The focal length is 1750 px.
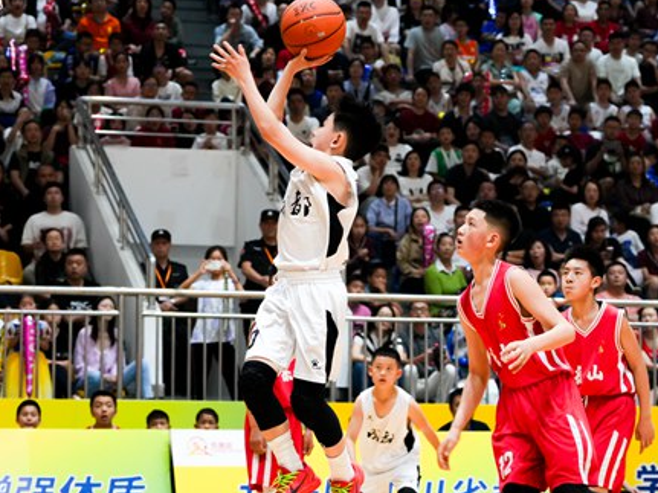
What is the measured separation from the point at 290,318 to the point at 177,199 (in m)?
9.31

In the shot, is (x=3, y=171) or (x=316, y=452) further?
(x=3, y=171)

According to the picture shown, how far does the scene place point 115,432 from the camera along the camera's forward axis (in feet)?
43.5

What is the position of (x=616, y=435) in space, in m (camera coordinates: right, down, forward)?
(1.75, 1.16, 10.74)

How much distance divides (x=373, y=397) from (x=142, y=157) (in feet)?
22.2

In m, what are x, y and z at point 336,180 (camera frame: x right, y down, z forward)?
(0.04, -0.36, 9.49)

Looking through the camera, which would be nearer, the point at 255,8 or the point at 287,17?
the point at 287,17

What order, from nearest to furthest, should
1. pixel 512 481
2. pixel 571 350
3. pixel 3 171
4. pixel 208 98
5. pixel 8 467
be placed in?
pixel 512 481 < pixel 571 350 < pixel 8 467 < pixel 3 171 < pixel 208 98

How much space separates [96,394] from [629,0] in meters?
13.2

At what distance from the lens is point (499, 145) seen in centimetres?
2033

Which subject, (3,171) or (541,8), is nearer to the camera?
(3,171)

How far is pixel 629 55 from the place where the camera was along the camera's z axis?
2242 centimetres

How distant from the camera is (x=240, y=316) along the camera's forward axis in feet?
48.3

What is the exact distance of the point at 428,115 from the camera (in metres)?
20.1

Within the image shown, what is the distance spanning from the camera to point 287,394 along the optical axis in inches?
376

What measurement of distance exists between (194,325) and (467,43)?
27.1 feet

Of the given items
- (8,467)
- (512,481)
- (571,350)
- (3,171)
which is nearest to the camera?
(512,481)

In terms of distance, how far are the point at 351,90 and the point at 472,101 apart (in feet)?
5.09

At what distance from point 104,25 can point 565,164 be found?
5627mm

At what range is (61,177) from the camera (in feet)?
58.6

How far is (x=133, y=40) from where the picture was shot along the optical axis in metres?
20.8

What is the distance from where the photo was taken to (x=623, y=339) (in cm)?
1065

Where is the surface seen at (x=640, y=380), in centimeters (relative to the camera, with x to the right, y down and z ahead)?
(187, 80, 1052)
